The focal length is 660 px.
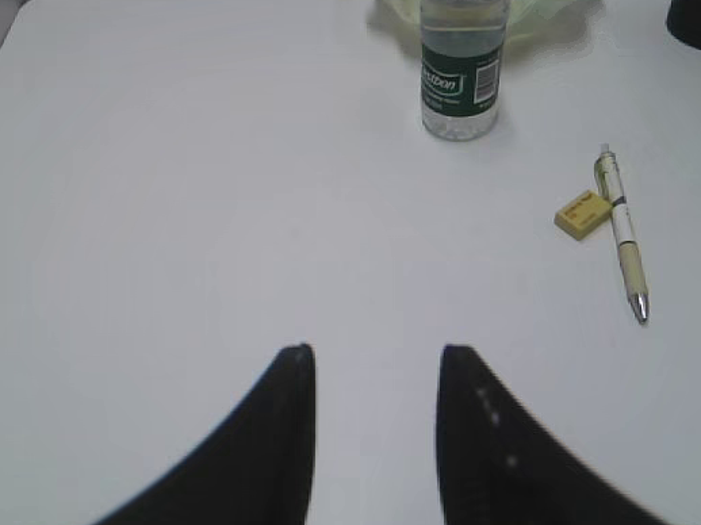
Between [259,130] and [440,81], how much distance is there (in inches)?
5.96

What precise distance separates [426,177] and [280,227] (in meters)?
0.112

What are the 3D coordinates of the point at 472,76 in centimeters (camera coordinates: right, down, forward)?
(8.4, -12.8, 45.0)

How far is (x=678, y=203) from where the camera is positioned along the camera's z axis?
445mm

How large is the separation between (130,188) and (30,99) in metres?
0.157

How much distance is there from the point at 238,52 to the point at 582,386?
407 millimetres

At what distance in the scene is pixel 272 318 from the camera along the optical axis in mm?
414

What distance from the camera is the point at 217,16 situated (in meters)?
0.628

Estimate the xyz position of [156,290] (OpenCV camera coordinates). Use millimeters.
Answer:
(-125, 17, 433)

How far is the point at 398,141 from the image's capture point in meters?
0.503

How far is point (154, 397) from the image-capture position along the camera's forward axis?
38.8cm

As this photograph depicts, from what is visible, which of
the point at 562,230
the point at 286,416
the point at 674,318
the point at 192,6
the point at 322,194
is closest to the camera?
the point at 286,416

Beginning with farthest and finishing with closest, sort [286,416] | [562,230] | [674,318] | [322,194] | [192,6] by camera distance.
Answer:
[192,6], [322,194], [562,230], [674,318], [286,416]

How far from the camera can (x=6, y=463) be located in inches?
14.58

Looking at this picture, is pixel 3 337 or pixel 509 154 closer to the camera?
pixel 3 337

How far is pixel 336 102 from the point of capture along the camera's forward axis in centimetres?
53.7

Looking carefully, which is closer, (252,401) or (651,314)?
(252,401)

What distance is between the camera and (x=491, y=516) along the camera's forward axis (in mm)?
79

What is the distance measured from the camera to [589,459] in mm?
348

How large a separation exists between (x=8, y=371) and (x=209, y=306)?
12.0 centimetres

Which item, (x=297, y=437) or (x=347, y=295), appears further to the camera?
(x=347, y=295)

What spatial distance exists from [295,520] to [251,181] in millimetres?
403

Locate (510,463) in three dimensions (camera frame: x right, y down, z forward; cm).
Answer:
(1.9, 2.4, 8.2)
